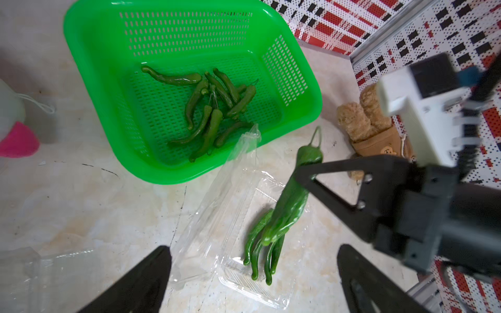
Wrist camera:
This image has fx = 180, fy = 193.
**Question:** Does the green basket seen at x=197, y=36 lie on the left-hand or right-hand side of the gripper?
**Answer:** left

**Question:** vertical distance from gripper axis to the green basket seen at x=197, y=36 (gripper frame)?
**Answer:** up: 0.13 m

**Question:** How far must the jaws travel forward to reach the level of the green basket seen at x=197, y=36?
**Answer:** 0.35 m

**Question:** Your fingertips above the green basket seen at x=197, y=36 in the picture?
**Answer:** no

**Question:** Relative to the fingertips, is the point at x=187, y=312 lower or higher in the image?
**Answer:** lower

